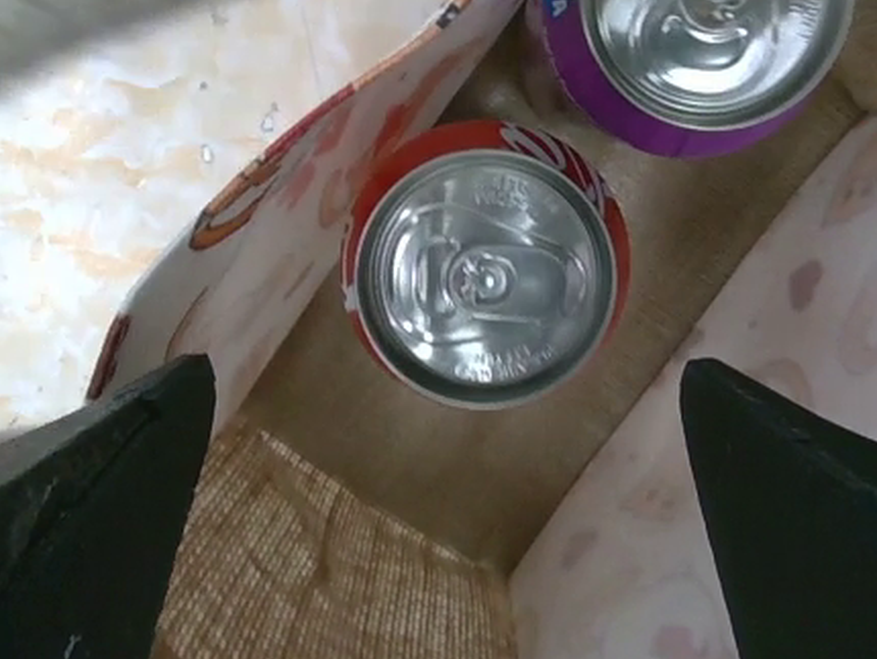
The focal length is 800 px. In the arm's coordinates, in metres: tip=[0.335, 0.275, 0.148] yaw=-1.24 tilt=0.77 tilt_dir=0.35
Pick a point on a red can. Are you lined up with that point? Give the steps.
Red can: at (484, 245)
Where the gripper would land, going straight down: (451, 345)
Error right in the image ~ 0.006 m
Error up in the image ~ 0.021 m
Image right, in the arm's axes = (cos(yaw), sin(yaw)) = (cos(-1.24), sin(-1.24)) = (0.325, -0.946)
Image up, in the arm's axes = (-sin(yaw), cos(yaw)) = (0.946, 0.325)
Move = error right * image right + error up * image up = 0.006 * (0.325, -0.946) + 0.021 * (0.946, 0.325) = (0.022, 0.001) m
Target = tip + move = (0.335, 0.275) + (0.022, 0.001) = (0.357, 0.276) m
Distance to move = sqrt(0.022**2 + 0.001**2) = 0.022 m
Lined up (within 0.02 m)? 0.022 >= 0.02, so no
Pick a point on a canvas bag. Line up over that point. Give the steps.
Canvas bag: at (368, 515)
Where the gripper would land, going straight down: (451, 345)
Error right in the image ~ -0.032 m
Error up in the image ~ -0.086 m
Image right, in the arm's axes = (cos(yaw), sin(yaw)) = (cos(-1.24), sin(-1.24)) = (0.325, -0.946)
Image up, in the arm's axes = (-sin(yaw), cos(yaw)) = (0.946, 0.325)
Move = error right * image right + error up * image up = -0.032 * (0.325, -0.946) + (-0.086) * (0.946, 0.325) = (-0.092, 0.002) m
Target = tip + move = (0.335, 0.275) + (-0.092, 0.002) = (0.243, 0.277) m
Distance to move = sqrt((-0.092)**2 + 0.002**2) = 0.092 m
Lined up before the move (within 0.02 m)? 0.092 >= 0.02, so no
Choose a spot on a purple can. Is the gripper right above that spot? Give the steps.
Purple can: at (698, 5)
Where the gripper would land, going straight down: (451, 345)
Error right in the image ~ 0.049 m
Error up in the image ~ 0.070 m
Image right, in the arm's axes = (cos(yaw), sin(yaw)) = (cos(-1.24), sin(-1.24)) = (0.325, -0.946)
Image up, in the arm's axes = (-sin(yaw), cos(yaw)) = (0.946, 0.325)
Move = error right * image right + error up * image up = 0.049 * (0.325, -0.946) + 0.070 * (0.946, 0.325) = (0.082, -0.024) m
Target = tip + move = (0.335, 0.275) + (0.082, -0.024) = (0.417, 0.251) m
Distance to move = sqrt(0.082**2 + (-0.024)**2) = 0.085 m
Lined up (within 0.02 m)? 0.085 >= 0.02, so no
